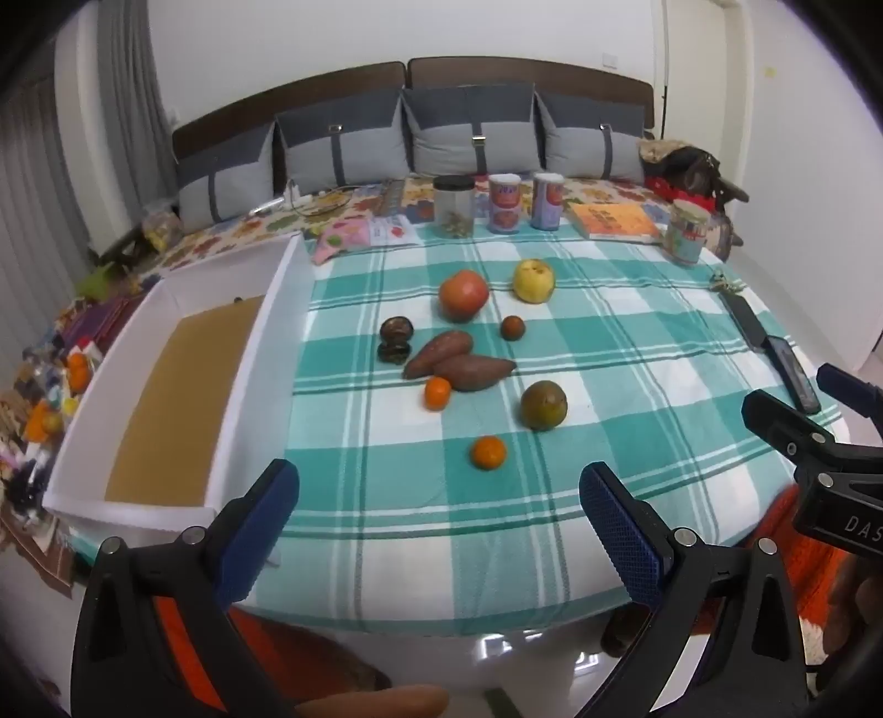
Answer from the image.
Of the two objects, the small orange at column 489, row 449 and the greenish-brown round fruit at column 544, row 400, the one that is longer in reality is the greenish-brown round fruit.
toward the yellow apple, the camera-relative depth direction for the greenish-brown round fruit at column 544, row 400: farther
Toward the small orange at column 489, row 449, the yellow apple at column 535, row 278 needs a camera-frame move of 0.091 m left, 0.199 m down and 0.156 m back.
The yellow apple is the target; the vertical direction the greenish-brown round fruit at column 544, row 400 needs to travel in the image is up.
